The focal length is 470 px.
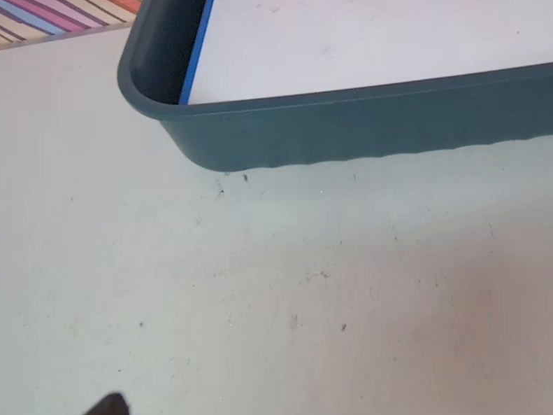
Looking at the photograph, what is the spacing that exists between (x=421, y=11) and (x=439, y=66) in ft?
0.174

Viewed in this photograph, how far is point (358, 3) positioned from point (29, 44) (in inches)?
13.95

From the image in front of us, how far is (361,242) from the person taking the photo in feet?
0.877

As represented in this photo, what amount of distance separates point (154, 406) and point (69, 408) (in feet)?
0.139

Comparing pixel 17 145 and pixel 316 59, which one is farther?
pixel 17 145

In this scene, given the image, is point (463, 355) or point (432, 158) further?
point (432, 158)

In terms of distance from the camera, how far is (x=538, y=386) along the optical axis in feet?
0.671

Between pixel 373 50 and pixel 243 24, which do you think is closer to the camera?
pixel 373 50

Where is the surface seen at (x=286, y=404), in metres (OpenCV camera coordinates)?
(0.007, 0.084, 0.234)

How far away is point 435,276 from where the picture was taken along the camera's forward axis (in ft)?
0.806

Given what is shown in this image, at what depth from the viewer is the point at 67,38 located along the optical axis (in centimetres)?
45.7

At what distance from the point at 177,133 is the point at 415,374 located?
0.548ft

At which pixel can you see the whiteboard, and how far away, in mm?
[428, 5], 300 mm

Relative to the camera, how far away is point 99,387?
0.264m

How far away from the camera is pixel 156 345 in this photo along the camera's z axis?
268 millimetres

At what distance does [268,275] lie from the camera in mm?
273

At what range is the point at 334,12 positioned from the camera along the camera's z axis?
31.6 centimetres

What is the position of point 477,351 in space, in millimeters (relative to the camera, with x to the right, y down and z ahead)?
(97, 64, 220)

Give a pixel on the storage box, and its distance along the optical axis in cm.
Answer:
(428,126), 24.9 cm
